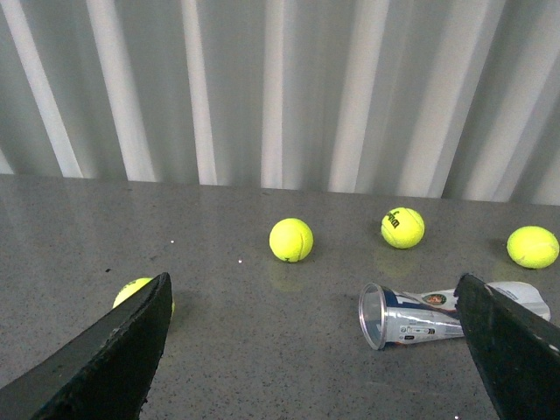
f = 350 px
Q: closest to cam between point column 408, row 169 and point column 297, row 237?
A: point column 297, row 237
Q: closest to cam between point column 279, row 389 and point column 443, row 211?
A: point column 279, row 389
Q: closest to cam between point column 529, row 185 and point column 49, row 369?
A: point column 49, row 369
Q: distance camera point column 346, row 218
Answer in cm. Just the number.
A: 67.0
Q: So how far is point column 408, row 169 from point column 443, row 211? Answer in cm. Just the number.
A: 11.2
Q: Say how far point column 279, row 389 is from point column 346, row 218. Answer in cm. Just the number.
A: 37.7
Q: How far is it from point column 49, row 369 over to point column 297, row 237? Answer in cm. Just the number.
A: 46.2
